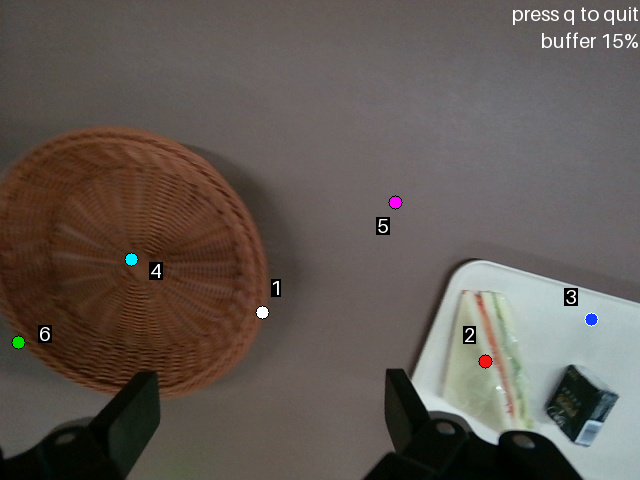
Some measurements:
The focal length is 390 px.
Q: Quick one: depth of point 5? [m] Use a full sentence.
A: The range from the camera to point 5 is 0.426 m.
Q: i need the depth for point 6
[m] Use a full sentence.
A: As far as I can tell, point 6 is 0.482 m from the camera.
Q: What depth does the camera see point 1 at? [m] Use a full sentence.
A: The camera's distance to point 1 comes out to 0.408 m.
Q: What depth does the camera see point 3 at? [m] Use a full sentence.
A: From the lens, point 3 is about 0.454 m away.
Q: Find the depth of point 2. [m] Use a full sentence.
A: In camera coordinates, point 2 has a depth of 0.463 m.
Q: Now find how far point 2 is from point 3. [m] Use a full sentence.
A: The segment joining point 3 and point 2 has a length of 0.133 m.
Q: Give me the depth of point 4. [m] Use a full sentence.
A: Along the camera's viewing axis, point 4 is 0.438 m out.
